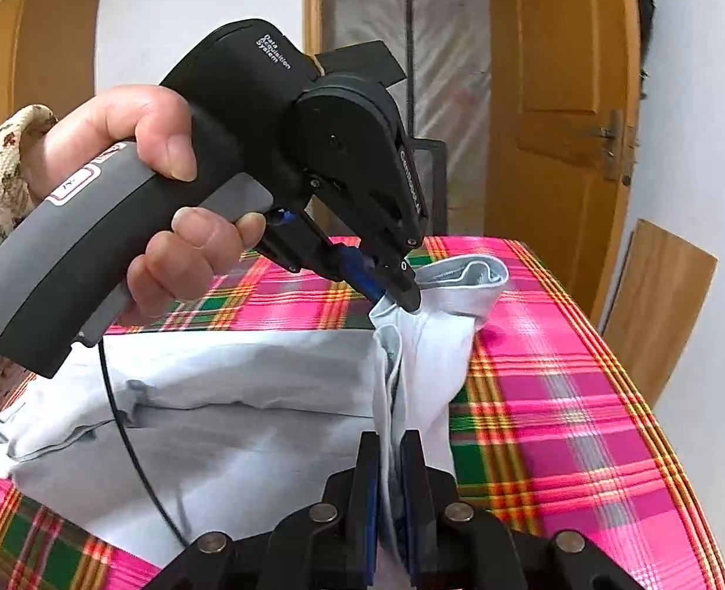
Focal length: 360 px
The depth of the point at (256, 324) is 0.403 metres.
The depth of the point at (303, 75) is 0.126 metres.
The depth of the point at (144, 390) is 0.282 metres.
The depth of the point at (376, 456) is 0.105 metres.
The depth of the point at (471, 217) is 1.786 metres.
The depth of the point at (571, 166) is 0.879 metres.
